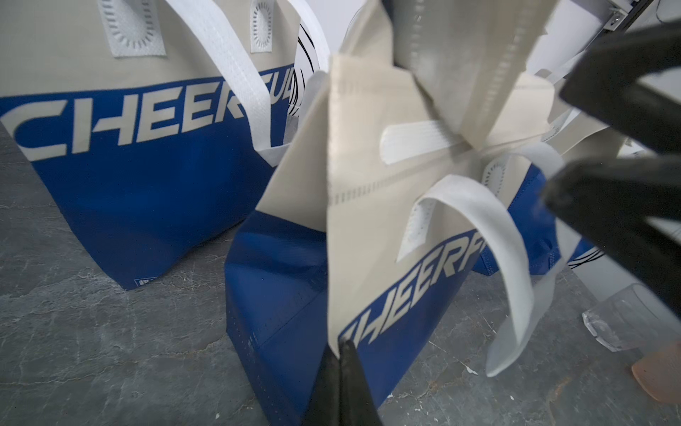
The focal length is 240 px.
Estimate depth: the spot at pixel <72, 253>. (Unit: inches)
9.2

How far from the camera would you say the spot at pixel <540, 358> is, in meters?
0.346

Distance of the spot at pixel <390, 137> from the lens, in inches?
2.6

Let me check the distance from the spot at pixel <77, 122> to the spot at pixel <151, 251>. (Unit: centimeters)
11.5

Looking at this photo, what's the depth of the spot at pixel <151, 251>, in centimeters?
20.4

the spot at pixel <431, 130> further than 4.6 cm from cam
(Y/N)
Y

